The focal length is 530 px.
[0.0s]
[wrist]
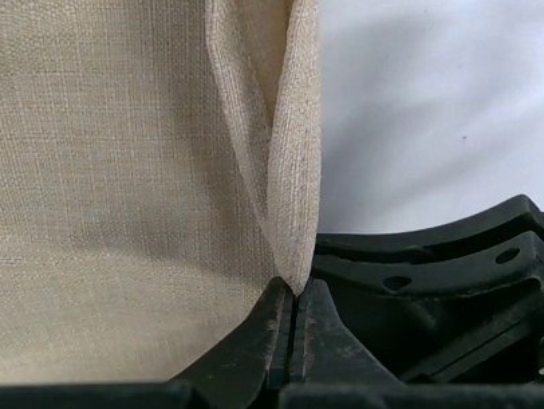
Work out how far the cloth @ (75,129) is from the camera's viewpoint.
15.2cm
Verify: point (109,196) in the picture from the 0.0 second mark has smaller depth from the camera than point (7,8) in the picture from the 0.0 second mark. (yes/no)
no
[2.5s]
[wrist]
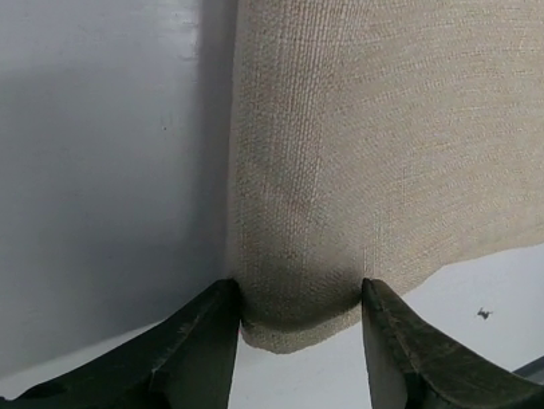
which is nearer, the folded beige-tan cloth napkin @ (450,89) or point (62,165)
point (62,165)
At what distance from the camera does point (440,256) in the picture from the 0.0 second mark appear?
17.1cm
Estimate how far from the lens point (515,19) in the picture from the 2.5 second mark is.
14.3cm
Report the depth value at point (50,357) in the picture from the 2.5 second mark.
13.7cm
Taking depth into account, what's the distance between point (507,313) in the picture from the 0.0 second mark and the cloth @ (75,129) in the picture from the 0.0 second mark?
13.1cm
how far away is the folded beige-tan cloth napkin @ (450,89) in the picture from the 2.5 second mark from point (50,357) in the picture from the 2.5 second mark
12.9cm
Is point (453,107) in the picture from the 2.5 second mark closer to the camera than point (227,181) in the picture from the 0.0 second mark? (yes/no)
yes
